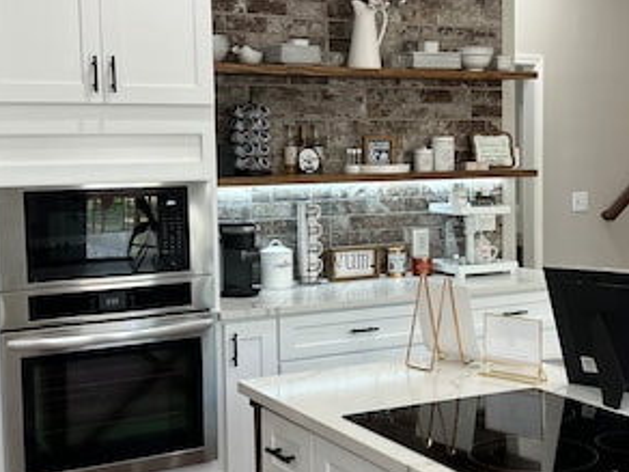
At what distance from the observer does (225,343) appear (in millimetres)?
3899

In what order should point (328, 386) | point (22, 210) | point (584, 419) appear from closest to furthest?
point (584, 419), point (328, 386), point (22, 210)

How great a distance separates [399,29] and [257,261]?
4.39 ft

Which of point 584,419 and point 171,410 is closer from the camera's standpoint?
point 584,419

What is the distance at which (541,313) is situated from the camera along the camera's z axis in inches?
181

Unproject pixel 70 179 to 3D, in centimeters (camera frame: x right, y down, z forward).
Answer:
(-87, -20, 365)

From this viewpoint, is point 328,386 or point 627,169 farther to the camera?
point 627,169

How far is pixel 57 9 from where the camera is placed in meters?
3.58

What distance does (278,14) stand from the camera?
4509mm

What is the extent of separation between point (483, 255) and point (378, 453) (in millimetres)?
2930

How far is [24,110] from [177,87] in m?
0.56

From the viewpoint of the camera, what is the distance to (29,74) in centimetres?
355

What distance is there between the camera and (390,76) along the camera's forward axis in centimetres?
466

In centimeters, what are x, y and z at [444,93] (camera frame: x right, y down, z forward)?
(65, -70, 501)

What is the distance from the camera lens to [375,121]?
15.8 ft

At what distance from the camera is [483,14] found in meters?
5.06

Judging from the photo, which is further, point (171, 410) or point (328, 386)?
point (171, 410)

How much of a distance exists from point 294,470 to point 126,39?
6.32ft

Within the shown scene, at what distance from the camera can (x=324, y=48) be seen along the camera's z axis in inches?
182

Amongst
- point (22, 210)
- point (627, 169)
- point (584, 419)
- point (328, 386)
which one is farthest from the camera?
point (627, 169)

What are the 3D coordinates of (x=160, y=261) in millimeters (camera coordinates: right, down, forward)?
(-566, 95, 3772)

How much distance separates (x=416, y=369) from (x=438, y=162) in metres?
2.22

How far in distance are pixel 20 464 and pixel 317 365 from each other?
120 cm
